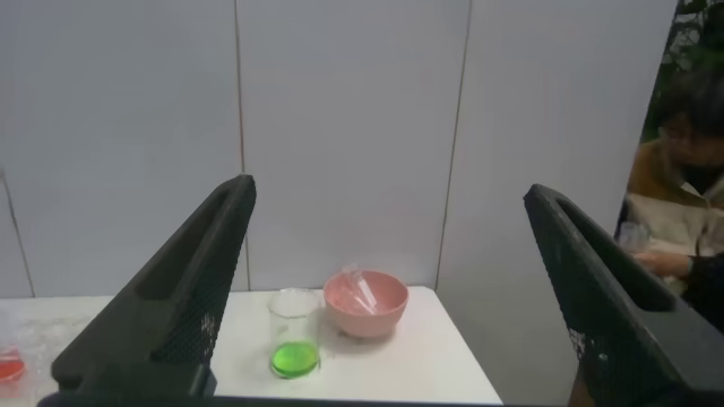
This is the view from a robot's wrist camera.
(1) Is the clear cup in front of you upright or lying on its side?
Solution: The clear cup is standing upright.
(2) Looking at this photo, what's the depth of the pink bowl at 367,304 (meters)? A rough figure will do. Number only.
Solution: 0.69
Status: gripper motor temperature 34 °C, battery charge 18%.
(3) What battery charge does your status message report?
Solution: 18%
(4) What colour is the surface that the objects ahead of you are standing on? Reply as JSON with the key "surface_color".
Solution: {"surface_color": "white"}
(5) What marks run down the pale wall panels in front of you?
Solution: Thin, dark, roughly vertical lines
